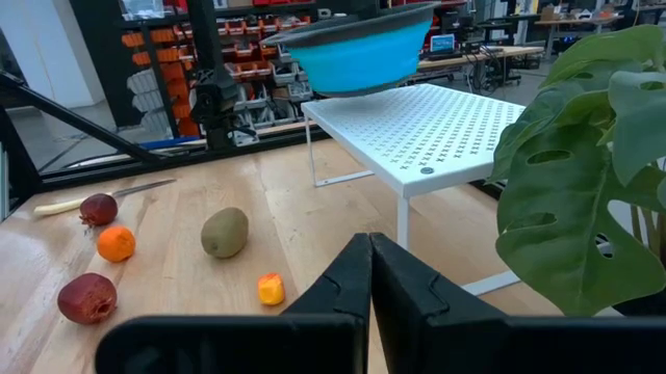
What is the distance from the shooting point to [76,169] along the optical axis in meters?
0.689

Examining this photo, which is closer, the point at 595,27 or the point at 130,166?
the point at 130,166

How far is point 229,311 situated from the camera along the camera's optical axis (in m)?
0.324

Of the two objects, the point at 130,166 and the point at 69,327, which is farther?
the point at 130,166

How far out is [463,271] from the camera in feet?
1.125

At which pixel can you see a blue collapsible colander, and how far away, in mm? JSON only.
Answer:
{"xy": [359, 47], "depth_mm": 329}

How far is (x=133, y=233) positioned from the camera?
476mm

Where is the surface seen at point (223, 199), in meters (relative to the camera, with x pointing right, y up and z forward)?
(-0.181, -0.019, 0.546)

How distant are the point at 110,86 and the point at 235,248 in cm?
413.0

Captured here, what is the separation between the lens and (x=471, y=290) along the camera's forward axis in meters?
0.318

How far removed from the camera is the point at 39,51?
3.691m

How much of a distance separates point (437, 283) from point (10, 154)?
31.87 inches

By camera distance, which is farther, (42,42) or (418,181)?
(42,42)

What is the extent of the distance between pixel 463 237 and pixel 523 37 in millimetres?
6003

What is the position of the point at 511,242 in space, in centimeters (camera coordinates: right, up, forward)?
(8.7, -2.7, 16.4)

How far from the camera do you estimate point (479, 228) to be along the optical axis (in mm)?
411

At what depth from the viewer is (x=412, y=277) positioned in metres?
0.072

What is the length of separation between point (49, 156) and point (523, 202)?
450.4cm
